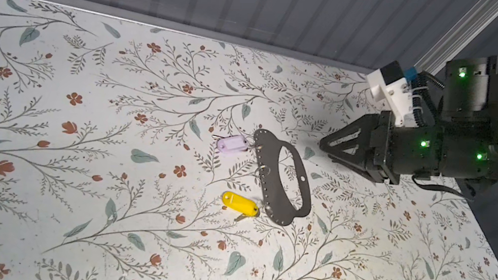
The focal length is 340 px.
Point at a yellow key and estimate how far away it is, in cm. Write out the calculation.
Position in the image: (240, 202)
Edge pixels: (221, 196), (260, 212)
Apparent span = sqrt((260 - 221)**2 + (212 - 196)**2) = 42 px
Physical span ~ 5.4 cm
Depth = focal length * physical span / apparent span = 340 * 5.4 / 42 = 43.7 cm
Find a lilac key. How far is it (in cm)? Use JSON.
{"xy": [232, 144], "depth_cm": 47.8}
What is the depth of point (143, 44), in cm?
48.9
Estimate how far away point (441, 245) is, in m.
0.61
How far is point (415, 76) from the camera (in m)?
0.46
